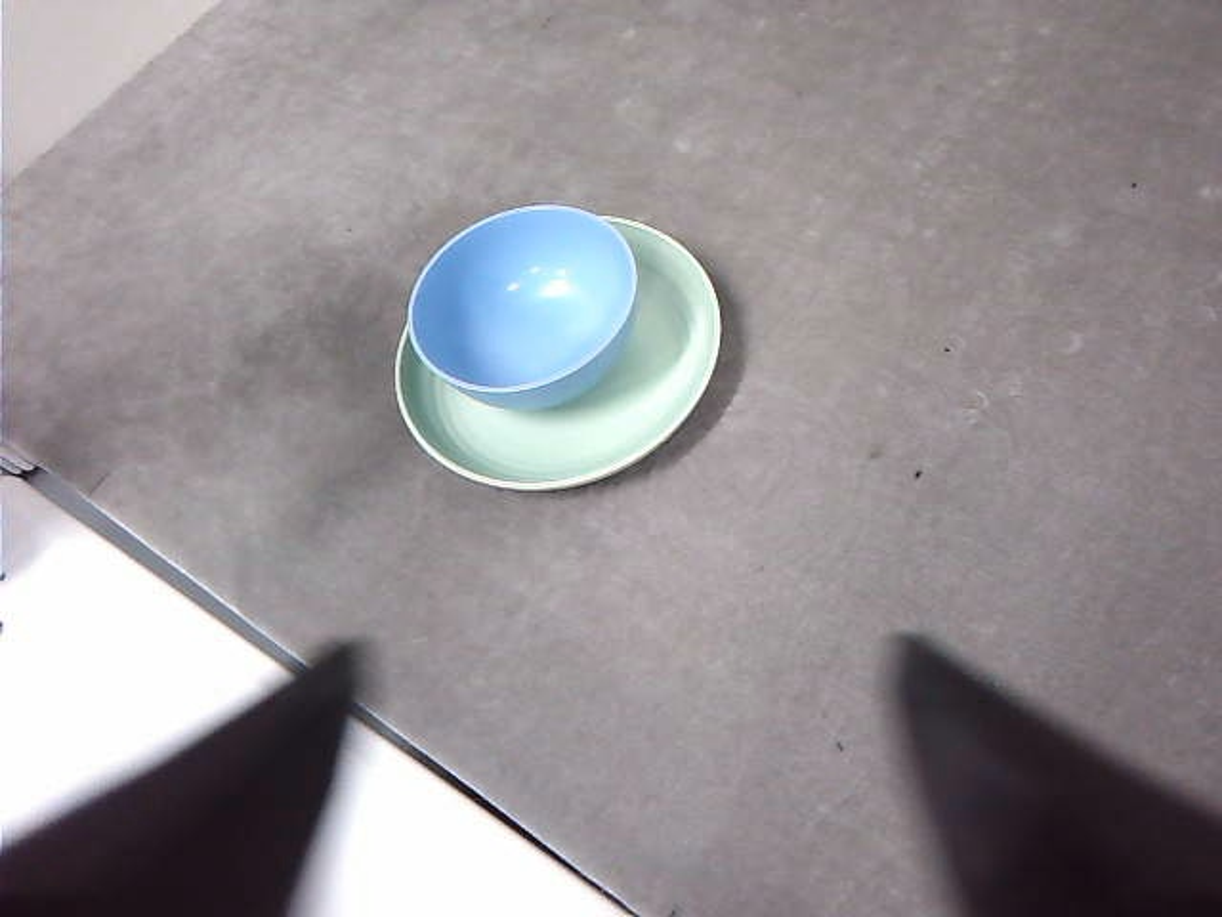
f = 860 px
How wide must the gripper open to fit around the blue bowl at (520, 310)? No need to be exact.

13 centimetres

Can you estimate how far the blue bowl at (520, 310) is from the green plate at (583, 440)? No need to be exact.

10 centimetres

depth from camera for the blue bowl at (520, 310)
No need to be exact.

54 centimetres

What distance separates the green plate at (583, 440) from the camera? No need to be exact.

50 centimetres

